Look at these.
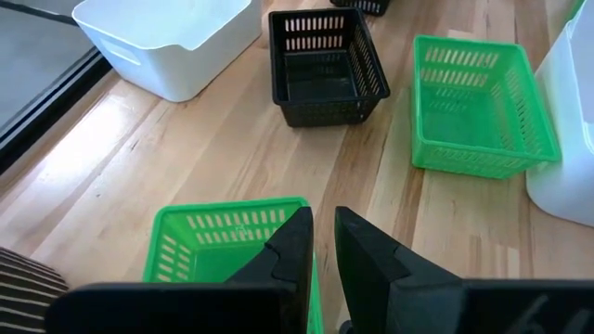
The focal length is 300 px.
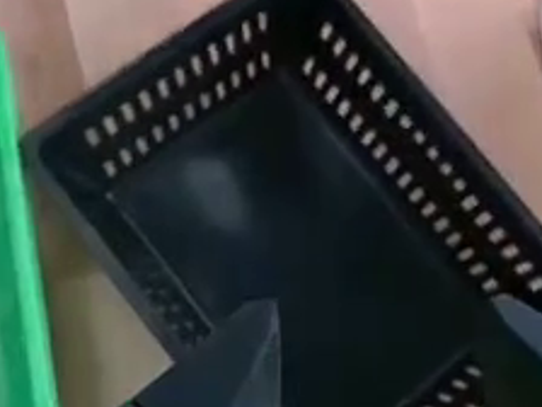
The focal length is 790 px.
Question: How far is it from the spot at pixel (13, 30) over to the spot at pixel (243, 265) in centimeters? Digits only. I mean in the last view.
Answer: 13

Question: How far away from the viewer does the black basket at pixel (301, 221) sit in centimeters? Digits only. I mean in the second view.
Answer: 30

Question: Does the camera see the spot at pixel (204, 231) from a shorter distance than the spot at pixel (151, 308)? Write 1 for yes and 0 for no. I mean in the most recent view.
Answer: 0

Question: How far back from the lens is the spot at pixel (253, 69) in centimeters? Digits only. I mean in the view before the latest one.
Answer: 38

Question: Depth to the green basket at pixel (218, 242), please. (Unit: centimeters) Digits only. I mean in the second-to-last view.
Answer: 25

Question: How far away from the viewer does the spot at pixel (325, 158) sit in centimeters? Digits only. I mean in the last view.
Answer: 30

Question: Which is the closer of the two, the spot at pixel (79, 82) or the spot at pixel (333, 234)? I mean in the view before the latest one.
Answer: spot at pixel (333, 234)

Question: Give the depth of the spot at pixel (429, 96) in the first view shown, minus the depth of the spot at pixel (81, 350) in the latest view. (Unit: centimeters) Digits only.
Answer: 7

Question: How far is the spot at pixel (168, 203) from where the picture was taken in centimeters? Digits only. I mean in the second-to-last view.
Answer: 28

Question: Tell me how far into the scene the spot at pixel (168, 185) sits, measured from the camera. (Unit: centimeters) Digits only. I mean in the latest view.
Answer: 30

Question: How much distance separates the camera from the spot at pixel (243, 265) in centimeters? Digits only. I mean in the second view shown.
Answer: 29

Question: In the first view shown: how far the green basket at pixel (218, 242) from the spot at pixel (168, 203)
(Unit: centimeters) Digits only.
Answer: 7

